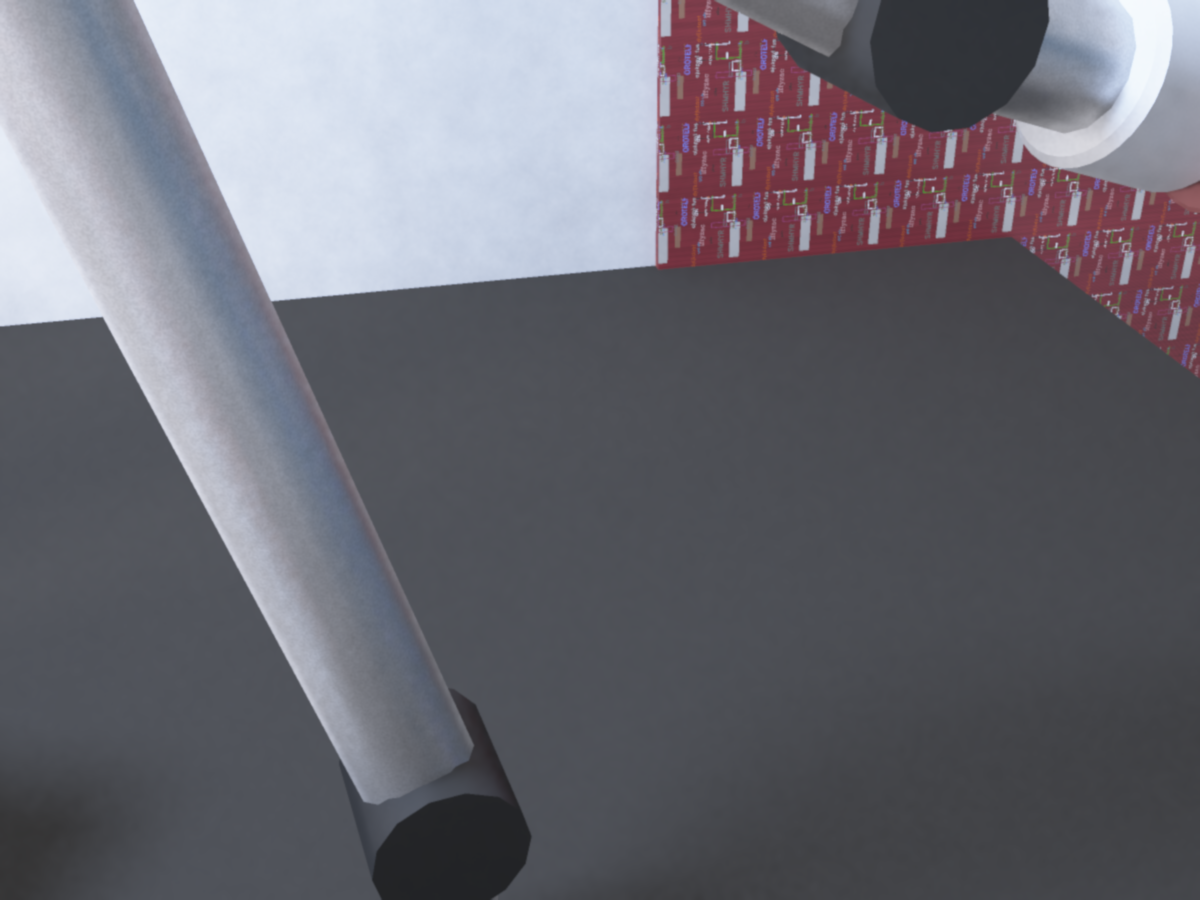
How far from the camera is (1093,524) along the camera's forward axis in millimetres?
850

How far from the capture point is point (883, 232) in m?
1.242

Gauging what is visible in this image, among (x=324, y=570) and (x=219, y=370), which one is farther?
(x=324, y=570)

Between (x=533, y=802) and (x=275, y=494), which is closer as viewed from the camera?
(x=275, y=494)

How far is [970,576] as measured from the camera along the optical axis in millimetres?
804

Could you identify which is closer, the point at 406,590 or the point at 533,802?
the point at 533,802

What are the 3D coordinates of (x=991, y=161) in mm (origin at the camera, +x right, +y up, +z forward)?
(345, 254, 1231)

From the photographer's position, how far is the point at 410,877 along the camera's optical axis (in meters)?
0.462

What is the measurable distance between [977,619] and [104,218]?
559mm

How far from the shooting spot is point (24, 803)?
65.1 centimetres

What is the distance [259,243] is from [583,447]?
369 mm

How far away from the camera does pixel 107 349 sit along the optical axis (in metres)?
1.082

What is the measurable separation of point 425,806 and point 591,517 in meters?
0.422

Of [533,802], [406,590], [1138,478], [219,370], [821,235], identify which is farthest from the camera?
[821,235]

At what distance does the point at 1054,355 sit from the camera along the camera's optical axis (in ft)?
3.463

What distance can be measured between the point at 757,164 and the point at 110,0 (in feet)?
2.972

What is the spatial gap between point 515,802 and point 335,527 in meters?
0.125

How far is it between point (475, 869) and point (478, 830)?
0.017 metres

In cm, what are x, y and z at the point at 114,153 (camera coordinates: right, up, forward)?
(-11.5, 7.1, 33.2)

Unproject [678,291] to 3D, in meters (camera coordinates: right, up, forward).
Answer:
(0.066, 0.133, 1.170)

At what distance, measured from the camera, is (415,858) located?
0.459m

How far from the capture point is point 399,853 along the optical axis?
456 millimetres

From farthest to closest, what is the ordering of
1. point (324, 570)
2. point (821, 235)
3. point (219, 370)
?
1. point (821, 235)
2. point (324, 570)
3. point (219, 370)
